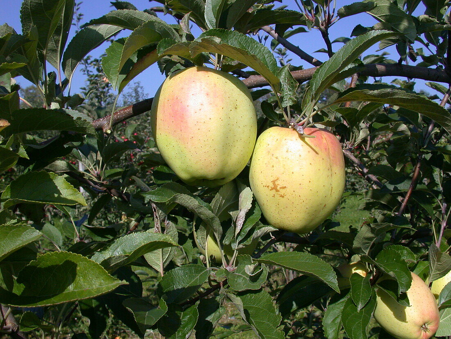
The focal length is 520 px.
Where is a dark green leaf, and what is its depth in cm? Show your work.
Location: (131, 248)
Endpoints: (92, 259), (168, 236)
Apparent span = √((168 - 92)² + (259 - 236)²) = 79 px
True span ≈ 5.2 cm
Depth = focal length × true span / apparent span = 520 × 5.2 / 79 = 34.2 cm
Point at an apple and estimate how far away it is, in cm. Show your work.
Location: (203, 125)
Endpoints: (190, 68), (219, 185)
Apparent span = √((219 - 190)² + (185 - 68)²) = 121 px
True span ≈ 8.8 cm
Depth = focal length × true span / apparent span = 520 × 8.8 / 121 = 37.8 cm
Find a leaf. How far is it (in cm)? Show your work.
Location: (339, 65)
Endpoints: (302, 102), (384, 30)
Apparent span = √((384 - 302)² + (102 - 30)²) = 109 px
True span ≈ 7.7 cm
Depth = focal length × true span / apparent span = 520 × 7.7 / 109 = 36.7 cm
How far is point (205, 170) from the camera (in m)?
0.38
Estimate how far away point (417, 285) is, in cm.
46.5
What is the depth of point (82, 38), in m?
0.46
